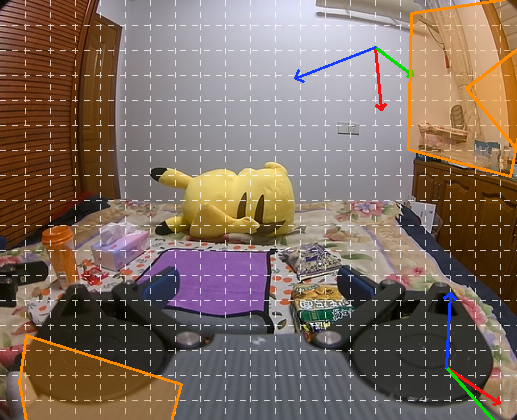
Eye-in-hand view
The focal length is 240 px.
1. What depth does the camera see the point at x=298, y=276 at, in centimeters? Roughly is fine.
52 cm.
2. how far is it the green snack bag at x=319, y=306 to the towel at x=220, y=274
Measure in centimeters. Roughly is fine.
25 cm.
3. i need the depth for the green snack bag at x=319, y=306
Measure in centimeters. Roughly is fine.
35 cm.
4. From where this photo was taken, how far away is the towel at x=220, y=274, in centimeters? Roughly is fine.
52 cm.
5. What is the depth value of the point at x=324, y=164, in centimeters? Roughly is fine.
176 cm.
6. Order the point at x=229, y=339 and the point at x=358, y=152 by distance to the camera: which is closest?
The point at x=229, y=339.
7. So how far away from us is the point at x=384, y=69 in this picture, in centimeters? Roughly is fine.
149 cm.
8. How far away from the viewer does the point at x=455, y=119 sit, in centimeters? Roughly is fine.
139 cm.
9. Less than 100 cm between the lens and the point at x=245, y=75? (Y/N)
N.
